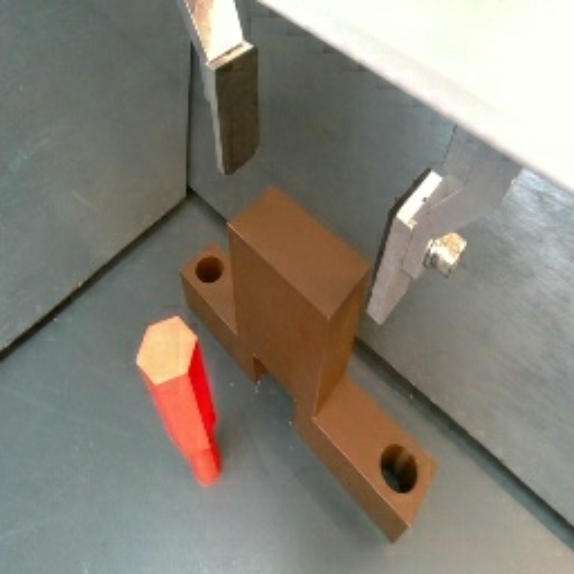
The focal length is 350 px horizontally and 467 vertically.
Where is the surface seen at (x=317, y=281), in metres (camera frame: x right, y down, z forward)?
(0.015, -0.003, 0.146)

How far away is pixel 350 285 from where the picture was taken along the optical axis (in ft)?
0.476

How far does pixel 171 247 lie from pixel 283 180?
0.102 m

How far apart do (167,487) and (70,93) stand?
224mm

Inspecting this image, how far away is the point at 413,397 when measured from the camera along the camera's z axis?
9.11 inches

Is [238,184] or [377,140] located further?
[238,184]

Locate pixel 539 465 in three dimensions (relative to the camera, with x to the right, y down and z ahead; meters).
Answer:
(0.144, 0.073, 0.193)

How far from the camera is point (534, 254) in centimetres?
19.7

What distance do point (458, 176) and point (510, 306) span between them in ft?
0.464

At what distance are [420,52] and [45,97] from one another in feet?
0.910

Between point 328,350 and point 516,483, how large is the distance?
0.145m

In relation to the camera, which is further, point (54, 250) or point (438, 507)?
point (54, 250)

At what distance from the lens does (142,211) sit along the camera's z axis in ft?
0.955

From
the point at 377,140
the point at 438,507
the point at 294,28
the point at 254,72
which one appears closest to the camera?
the point at 254,72

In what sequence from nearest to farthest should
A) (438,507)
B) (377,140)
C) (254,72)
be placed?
(254,72) < (438,507) < (377,140)

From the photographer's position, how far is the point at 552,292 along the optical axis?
0.634 ft

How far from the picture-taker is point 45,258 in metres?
0.250

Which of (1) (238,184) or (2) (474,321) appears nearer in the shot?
(2) (474,321)

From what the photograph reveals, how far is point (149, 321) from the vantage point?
258 millimetres

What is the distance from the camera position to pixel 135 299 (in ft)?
0.877

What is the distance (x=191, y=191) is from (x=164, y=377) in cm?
22.4

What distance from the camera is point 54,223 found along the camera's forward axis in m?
0.253

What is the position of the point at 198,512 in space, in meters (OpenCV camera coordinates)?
(-0.046, 0.094, 0.196)
